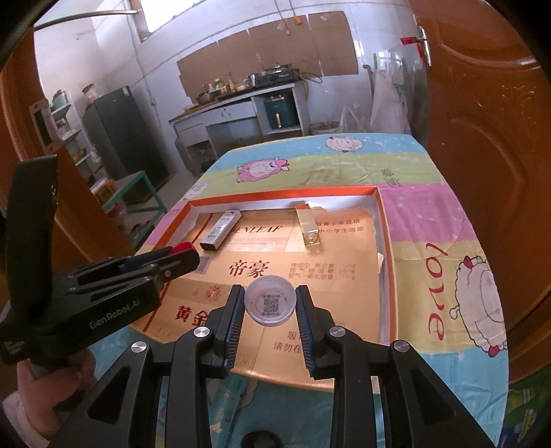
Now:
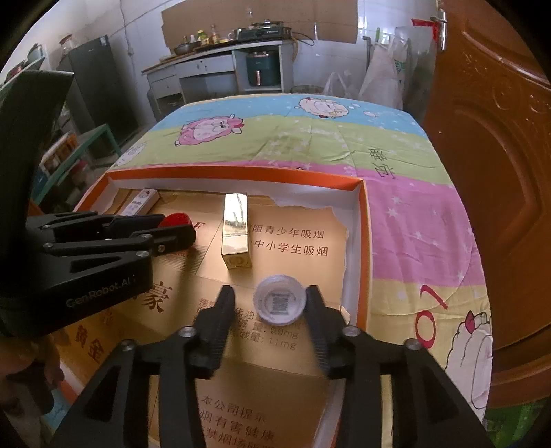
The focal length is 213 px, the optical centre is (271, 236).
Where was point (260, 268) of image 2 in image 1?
[325, 243]
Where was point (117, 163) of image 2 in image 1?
[186, 196]
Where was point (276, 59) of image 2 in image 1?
[291, 100]
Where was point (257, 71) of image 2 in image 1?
[277, 114]
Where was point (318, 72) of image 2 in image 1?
[330, 108]
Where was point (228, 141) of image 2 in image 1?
[281, 177]
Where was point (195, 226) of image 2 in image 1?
[276, 228]
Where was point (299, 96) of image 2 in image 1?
[323, 137]
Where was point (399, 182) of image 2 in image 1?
[404, 187]
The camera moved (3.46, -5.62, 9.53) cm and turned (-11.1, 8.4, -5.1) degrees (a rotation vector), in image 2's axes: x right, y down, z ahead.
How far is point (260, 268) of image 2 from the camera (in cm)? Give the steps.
Same point in image 1: (325, 243)
Lens distortion: small
With the camera's turn undone = (325, 243) rotated by (11.1, -8.4, 5.1) degrees = (294, 205)
Shift in y = 205 − 268 = -63 px
Pixels from centre = 205 − 236 = -31 px
Depth = (focal length × move down − pixels from centre × move ahead) ÷ shift = (213 × (-5.62) − (-31) × 9.53) ÷ (-63) = (-1197.06 − (-295.43)) ÷ (-63) = -901.63 ÷ (-63) = 14.3 cm
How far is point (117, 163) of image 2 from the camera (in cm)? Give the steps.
Same point in image 1: (186, 196)
Lens distortion: too large to triangulate
Depth by eye ≈ 28.9 cm
